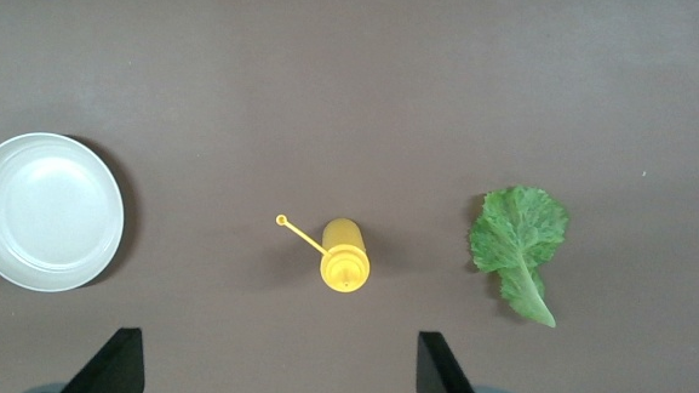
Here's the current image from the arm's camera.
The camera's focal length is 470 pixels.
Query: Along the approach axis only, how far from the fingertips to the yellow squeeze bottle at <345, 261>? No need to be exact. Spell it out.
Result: Two hundred seventy-four millimetres
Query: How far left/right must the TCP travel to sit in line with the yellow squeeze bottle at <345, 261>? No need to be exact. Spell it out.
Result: Forty-two millimetres right
